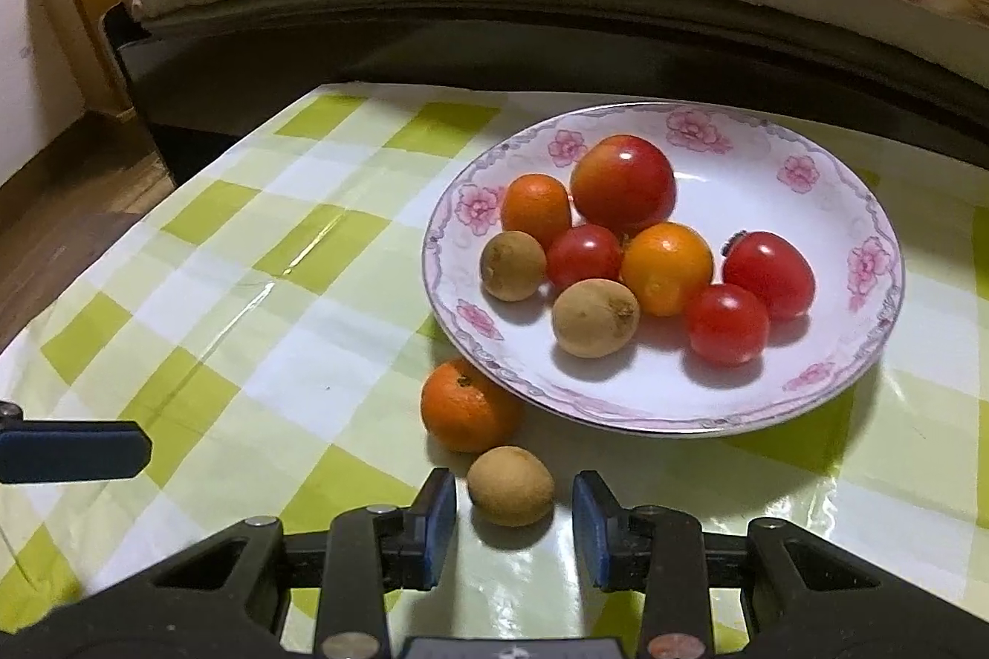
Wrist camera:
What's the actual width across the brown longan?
2.5 centimetres.
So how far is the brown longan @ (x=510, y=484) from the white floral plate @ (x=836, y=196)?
17.7 centimetres.
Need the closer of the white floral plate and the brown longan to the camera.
The brown longan.
